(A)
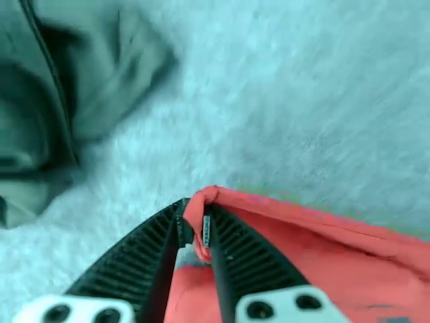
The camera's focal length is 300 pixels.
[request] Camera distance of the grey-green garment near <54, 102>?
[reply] Approximately 14.1 centimeters.
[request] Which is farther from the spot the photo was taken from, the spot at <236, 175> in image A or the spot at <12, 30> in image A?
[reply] The spot at <236, 175> in image A.
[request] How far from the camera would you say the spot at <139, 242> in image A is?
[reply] Approximately 9.9 centimeters.
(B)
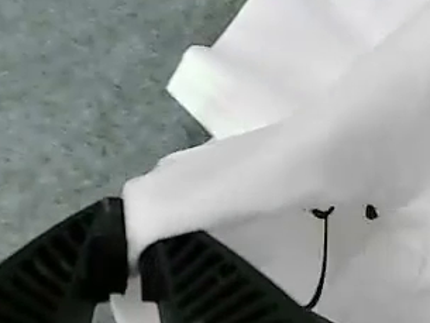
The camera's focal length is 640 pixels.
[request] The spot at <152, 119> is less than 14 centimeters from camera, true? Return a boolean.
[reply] False
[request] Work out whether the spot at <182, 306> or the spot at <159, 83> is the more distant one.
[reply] The spot at <159, 83>.
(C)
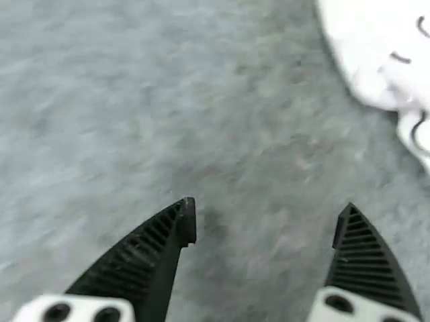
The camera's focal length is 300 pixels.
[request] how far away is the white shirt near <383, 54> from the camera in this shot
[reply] Approximately 17.3 centimeters.
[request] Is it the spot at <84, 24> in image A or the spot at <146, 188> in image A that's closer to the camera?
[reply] The spot at <84, 24> in image A.
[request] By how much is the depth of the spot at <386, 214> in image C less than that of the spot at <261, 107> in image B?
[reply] 8.1 centimeters.
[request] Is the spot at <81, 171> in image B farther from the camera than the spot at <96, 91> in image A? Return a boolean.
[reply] True
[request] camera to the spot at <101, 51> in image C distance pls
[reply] Approximately 14.6 centimeters.
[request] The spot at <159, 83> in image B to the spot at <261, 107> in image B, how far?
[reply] Approximately 5.2 centimeters.
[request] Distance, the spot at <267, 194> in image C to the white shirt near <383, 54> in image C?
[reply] Approximately 10.4 centimeters.
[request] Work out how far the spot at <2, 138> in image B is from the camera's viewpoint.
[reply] Approximately 27.9 centimeters.
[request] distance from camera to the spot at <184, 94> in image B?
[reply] Approximately 26.6 centimeters.
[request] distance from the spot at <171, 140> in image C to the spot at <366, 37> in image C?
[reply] Approximately 12.4 centimeters.
